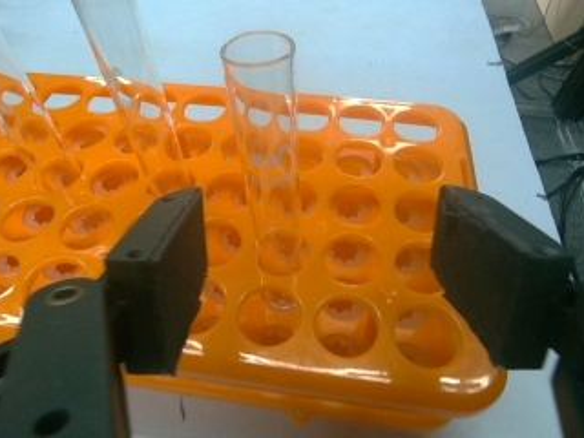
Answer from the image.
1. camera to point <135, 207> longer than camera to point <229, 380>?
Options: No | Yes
Yes
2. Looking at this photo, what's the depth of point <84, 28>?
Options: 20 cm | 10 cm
10 cm
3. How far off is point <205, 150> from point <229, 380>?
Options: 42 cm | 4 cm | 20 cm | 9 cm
9 cm
